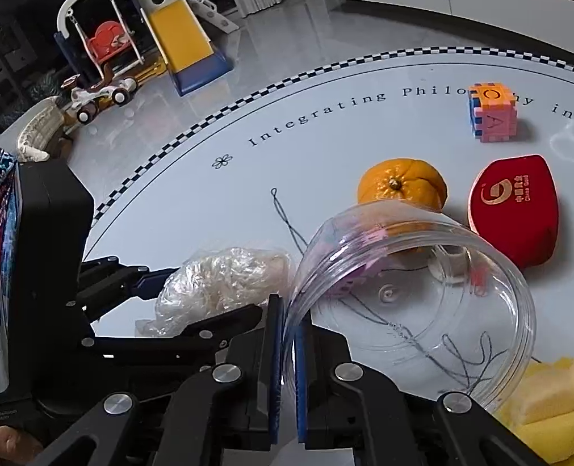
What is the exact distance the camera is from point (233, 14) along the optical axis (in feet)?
9.625

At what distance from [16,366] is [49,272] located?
4.4cm

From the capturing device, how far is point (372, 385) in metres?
0.076

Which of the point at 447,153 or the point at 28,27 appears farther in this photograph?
the point at 28,27

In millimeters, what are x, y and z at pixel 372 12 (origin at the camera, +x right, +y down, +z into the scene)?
(564, -1442, 1906)

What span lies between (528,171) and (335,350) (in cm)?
17.7

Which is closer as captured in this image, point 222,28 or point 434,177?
point 434,177

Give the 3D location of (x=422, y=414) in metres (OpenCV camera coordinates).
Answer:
(0.033, 0.044, 0.072)

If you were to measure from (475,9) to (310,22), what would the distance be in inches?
54.19

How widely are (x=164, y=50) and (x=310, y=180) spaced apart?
2.359 meters

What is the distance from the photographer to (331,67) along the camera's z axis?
450mm

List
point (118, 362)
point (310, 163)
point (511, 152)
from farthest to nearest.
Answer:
point (310, 163), point (511, 152), point (118, 362)

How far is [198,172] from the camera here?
0.377m

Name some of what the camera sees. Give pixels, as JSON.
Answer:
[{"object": "clear plastic jar", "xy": [420, 283]}]

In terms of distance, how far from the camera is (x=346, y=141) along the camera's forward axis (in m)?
0.323

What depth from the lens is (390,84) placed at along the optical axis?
1.215ft

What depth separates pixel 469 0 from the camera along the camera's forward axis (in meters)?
0.977

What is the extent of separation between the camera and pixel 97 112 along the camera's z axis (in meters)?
2.429
